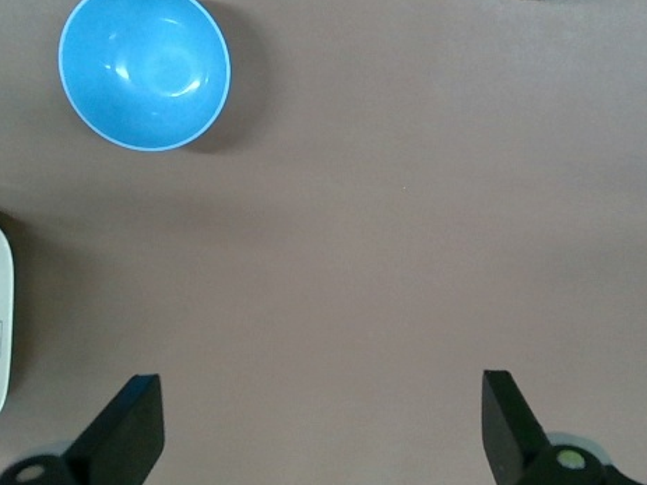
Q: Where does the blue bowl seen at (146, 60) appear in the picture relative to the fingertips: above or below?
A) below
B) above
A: B
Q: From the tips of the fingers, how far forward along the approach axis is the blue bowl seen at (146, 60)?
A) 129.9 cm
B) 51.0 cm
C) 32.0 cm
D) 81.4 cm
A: C
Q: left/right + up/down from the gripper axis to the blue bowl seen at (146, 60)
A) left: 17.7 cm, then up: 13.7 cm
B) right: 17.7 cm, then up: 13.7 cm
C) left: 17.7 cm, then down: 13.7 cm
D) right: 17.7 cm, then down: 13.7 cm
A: A
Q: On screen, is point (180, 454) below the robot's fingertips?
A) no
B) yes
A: B
